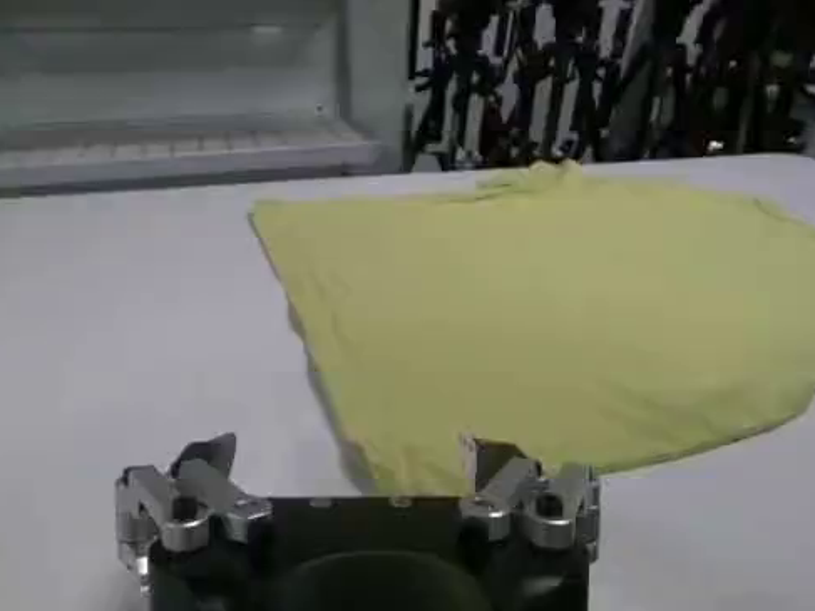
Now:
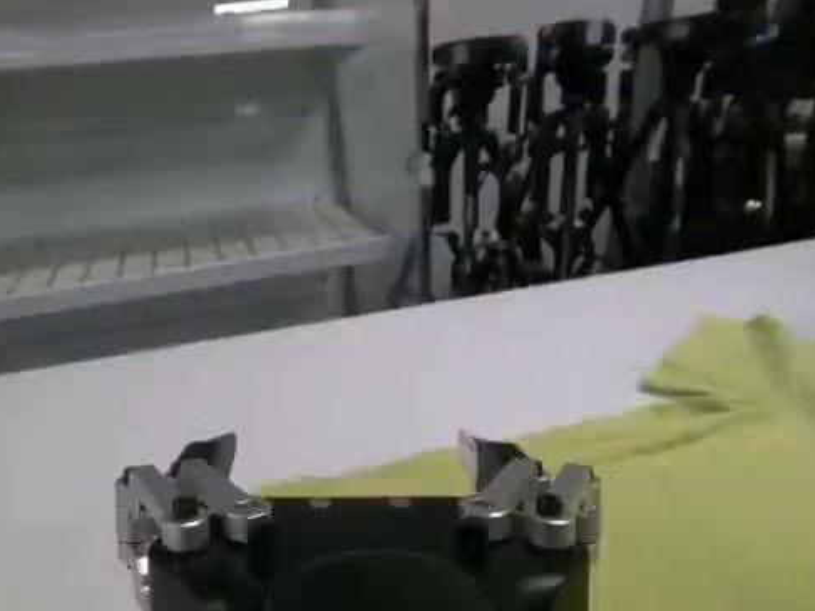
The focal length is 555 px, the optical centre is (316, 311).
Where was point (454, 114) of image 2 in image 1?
[451, 37]
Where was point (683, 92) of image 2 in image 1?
[670, 34]
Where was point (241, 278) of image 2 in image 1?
[246, 167]
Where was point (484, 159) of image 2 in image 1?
[475, 80]
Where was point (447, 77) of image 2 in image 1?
[448, 2]
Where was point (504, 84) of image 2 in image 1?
[497, 10]
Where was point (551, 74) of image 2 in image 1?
[546, 6]
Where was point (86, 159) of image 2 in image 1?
[115, 54]
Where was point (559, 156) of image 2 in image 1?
[546, 83]
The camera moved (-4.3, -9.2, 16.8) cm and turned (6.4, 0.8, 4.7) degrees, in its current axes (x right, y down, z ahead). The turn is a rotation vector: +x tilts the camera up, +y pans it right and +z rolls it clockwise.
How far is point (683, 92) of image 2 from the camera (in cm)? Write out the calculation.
Match in image 1: (670, 34)
Lens distortion: small
With the camera's turn undone = (670, 34) rotated by (-6.4, -0.8, -4.7) degrees = (622, 84)
Disparity in x = 622 − 683 = -61 px
Pixels from centre = 622 − 316 = 306 px
Depth = (focal length × move right − pixels from centre × move ahead) ÷ disparity = (555 × (-4.3) − 306 × 16.8) ÷ (-61) = (-2386.5 − 5140.8) ÷ (-61) = -7527.3 ÷ (-61) = 123.4 cm
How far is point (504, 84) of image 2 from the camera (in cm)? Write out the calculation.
Match in image 1: (497, 10)
Lens distortion: small
With the camera's turn undone = (497, 10) rotated by (-6.4, -0.8, -4.7) degrees = (458, 74)
Disparity in x = 458 − 504 = -46 px
Pixels from centre = 458 − 316 = 142 px
Depth = (focal length × move right − pixels from centre × move ahead) ÷ disparity = (555 × (-4.3) − 142 × 16.8) ÷ (-46) = (-2386.5 − 2385.6) ÷ (-46) = -4772.1 ÷ (-46) = 103.7 cm
